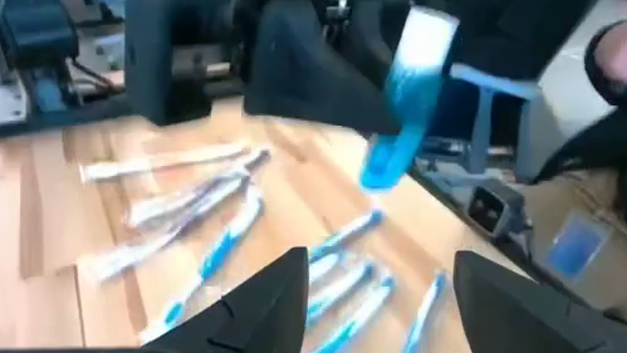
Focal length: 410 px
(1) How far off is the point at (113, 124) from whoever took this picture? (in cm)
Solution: The point at (113, 124) sits about 59.5cm away.
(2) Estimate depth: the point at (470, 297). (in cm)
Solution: About 9.1cm.
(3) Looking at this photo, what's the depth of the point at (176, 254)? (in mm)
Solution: Maybe 392mm.
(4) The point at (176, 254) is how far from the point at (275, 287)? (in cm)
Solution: My estimate is 33.8cm.
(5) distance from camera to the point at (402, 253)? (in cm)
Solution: Looks like 40.0cm.
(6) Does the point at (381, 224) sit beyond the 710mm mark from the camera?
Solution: Nope.
